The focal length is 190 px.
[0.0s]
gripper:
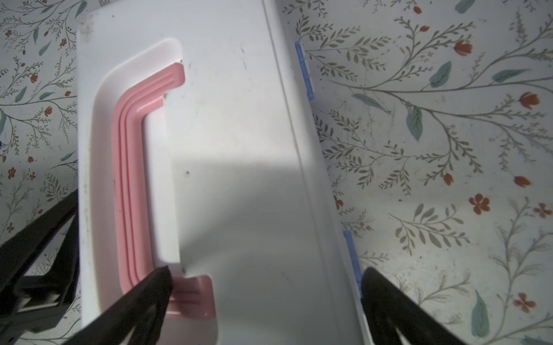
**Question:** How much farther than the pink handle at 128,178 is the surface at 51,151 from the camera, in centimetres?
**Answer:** 18 centimeters

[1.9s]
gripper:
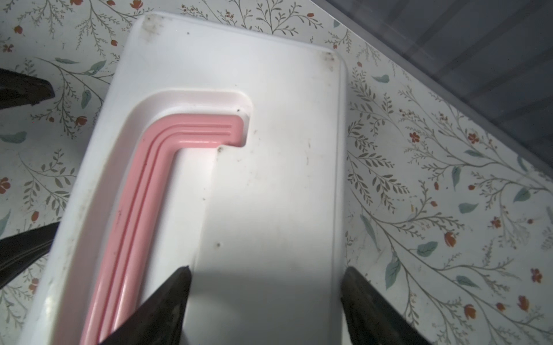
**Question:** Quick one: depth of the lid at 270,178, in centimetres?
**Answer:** 10 centimeters

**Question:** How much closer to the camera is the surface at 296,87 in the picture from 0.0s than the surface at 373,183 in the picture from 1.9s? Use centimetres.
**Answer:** 15 centimeters

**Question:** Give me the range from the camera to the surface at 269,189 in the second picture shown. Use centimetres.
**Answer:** 10 centimeters

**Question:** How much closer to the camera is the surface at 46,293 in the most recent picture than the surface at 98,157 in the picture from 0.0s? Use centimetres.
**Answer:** 4 centimeters

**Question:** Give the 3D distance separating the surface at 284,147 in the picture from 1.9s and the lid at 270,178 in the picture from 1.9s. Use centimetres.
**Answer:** 2 centimeters

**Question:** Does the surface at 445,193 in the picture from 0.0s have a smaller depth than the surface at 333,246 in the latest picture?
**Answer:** no

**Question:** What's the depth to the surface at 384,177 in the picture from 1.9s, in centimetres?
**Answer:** 25 centimeters

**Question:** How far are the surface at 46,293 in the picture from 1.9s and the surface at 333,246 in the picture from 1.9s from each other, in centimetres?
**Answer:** 13 centimeters

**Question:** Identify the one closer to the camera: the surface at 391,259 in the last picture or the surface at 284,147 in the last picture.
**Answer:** the surface at 284,147 in the last picture

